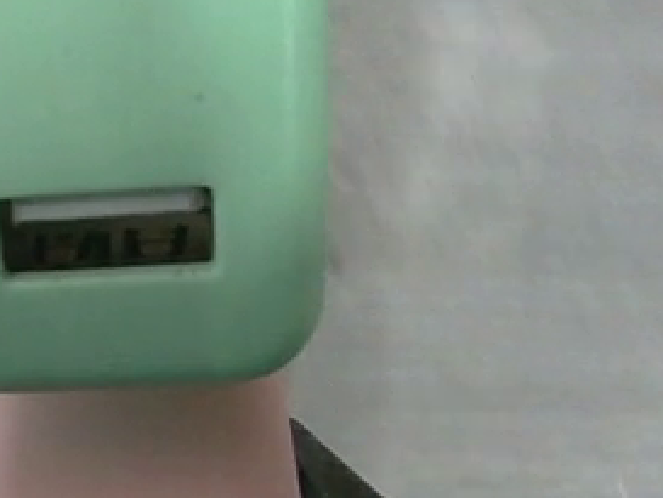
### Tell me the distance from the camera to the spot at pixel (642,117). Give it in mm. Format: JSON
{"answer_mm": 153}

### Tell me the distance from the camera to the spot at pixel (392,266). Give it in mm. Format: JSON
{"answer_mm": 153}

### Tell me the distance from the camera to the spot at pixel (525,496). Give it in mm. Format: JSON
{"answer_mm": 175}

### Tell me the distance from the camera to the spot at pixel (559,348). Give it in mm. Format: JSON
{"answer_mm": 165}

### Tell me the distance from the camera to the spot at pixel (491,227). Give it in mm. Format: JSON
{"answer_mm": 155}

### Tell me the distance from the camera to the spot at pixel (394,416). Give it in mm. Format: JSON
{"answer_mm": 164}

